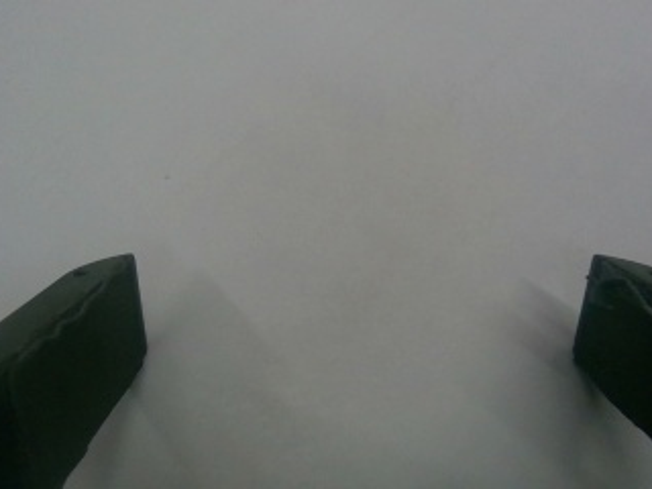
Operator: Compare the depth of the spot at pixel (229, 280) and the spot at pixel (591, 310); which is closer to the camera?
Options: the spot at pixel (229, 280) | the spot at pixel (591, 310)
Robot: the spot at pixel (591, 310)
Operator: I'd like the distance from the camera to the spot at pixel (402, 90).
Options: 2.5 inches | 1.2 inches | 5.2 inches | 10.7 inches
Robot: 5.2 inches
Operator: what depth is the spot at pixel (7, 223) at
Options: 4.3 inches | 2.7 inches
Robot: 4.3 inches
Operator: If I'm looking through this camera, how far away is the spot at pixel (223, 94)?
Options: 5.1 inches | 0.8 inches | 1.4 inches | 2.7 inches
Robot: 5.1 inches
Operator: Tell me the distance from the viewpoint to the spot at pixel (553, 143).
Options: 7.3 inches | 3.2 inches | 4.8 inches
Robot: 4.8 inches
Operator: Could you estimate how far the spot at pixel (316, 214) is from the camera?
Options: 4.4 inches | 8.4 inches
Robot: 4.4 inches
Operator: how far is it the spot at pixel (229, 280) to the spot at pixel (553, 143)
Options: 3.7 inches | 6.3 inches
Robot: 3.7 inches
